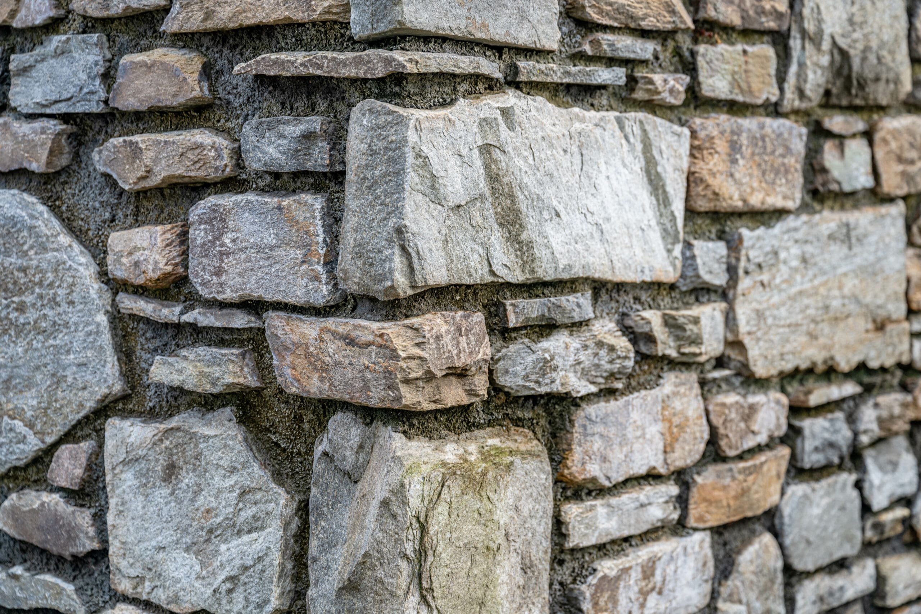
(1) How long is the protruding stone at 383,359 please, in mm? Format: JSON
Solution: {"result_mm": 245}
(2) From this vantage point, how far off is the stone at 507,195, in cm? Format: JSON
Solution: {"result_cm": 151.9}
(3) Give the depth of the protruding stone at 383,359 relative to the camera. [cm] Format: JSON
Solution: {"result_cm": 142.7}
